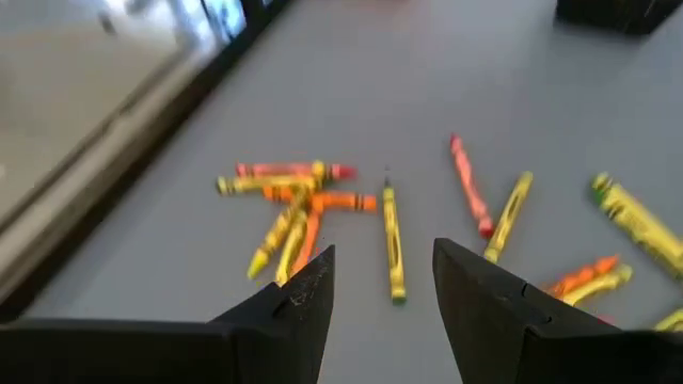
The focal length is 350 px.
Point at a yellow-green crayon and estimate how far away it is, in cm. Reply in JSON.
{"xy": [275, 235], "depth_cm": 22.9}
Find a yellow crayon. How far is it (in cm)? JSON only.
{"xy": [651, 235], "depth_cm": 21.6}
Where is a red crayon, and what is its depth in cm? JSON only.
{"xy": [477, 206], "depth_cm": 23.6}
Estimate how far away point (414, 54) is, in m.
0.351
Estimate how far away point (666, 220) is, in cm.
22.9
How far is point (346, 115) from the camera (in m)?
0.305
